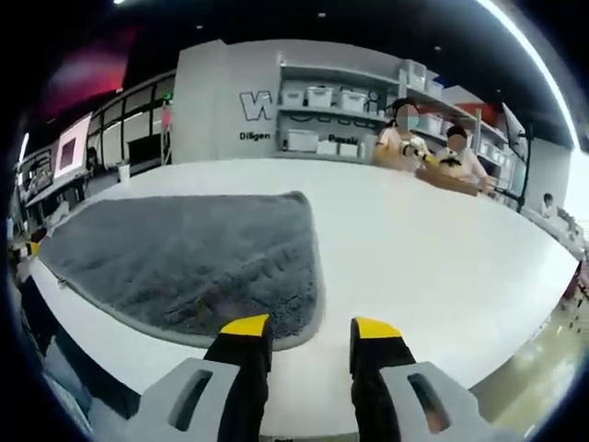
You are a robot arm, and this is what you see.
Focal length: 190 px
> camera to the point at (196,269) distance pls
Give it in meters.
around 0.17 m
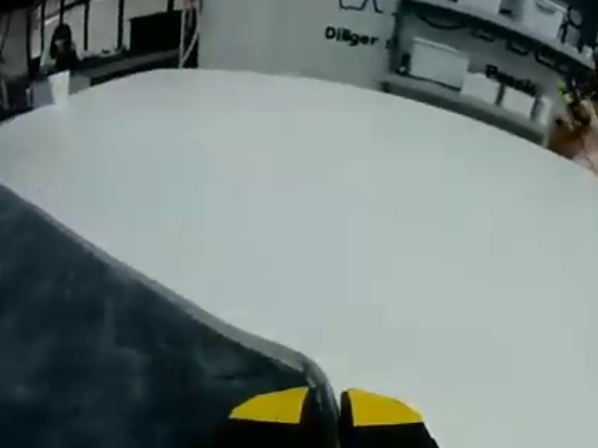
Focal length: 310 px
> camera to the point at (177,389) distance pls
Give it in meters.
around 0.11 m
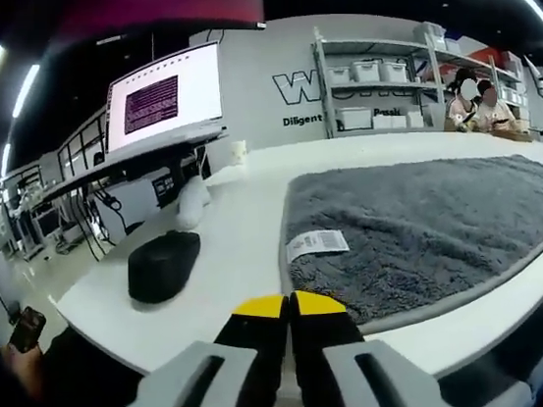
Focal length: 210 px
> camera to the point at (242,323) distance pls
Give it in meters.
around 0.08 m
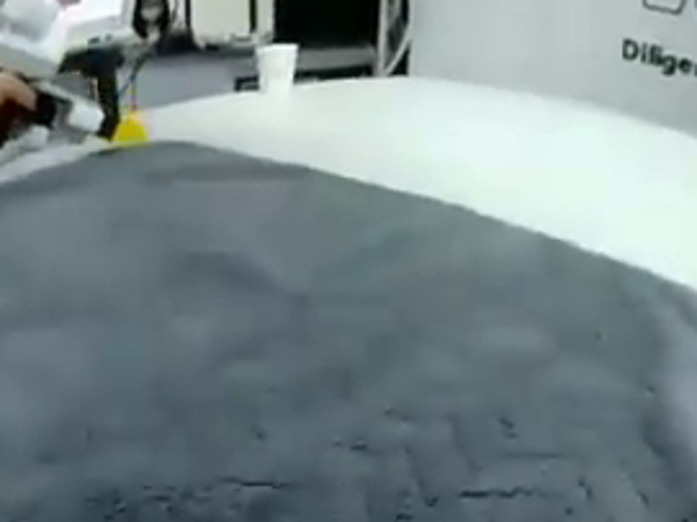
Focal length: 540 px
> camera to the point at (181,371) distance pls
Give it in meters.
around 0.18 m
